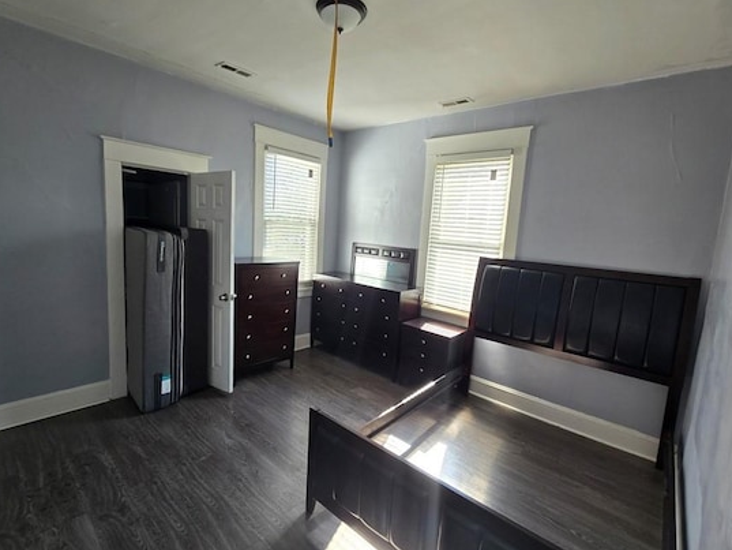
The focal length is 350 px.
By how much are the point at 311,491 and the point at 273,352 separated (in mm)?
1829

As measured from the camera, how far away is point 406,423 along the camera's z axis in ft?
9.10

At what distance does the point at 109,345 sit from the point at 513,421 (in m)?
3.30

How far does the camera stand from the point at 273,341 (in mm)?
3468

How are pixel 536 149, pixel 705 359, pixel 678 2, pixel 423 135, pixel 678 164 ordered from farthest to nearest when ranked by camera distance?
pixel 423 135
pixel 536 149
pixel 678 164
pixel 705 359
pixel 678 2

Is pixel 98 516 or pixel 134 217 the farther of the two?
pixel 134 217

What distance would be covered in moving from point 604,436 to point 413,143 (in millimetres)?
3068

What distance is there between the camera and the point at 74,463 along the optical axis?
2.07 m

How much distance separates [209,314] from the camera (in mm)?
2992

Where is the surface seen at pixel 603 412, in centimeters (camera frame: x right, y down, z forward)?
(178, 103, 270)

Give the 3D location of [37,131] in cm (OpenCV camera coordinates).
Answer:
(-219, -96, 223)

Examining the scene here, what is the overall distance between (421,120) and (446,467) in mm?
3154

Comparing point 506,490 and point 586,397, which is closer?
point 506,490

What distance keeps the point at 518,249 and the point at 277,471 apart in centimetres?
251

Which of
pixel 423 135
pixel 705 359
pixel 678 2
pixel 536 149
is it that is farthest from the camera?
pixel 423 135

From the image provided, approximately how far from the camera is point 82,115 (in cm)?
240

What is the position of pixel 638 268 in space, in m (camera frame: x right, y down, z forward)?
(1.93, -0.05, 2.53)

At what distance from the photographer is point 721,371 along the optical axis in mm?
1481

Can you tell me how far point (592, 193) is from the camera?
267 centimetres

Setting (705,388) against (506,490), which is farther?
(506,490)

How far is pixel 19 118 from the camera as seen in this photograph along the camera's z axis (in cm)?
216

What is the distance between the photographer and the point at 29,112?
2.19 m

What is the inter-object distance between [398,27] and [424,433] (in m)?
2.68
